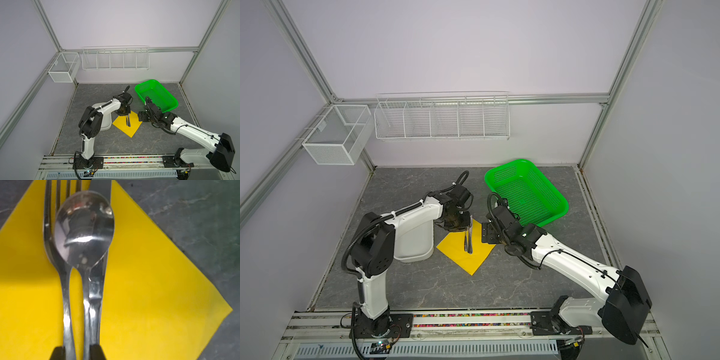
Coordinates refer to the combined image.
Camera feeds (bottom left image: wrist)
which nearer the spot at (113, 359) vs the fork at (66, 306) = The fork at (66, 306)
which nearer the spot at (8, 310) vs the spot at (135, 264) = The spot at (8, 310)
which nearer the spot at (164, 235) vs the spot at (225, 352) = The spot at (164, 235)
